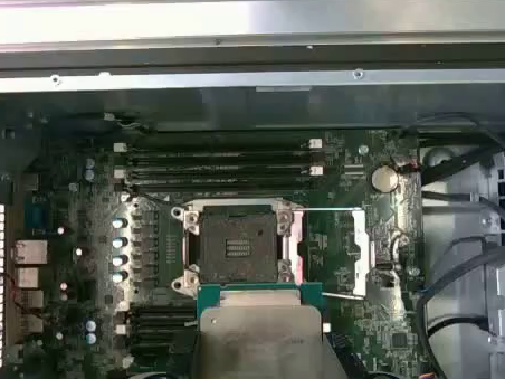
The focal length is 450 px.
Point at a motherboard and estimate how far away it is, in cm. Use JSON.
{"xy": [120, 202], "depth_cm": 34.6}
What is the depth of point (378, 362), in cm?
33.4
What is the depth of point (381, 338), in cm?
33.5
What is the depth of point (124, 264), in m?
0.340
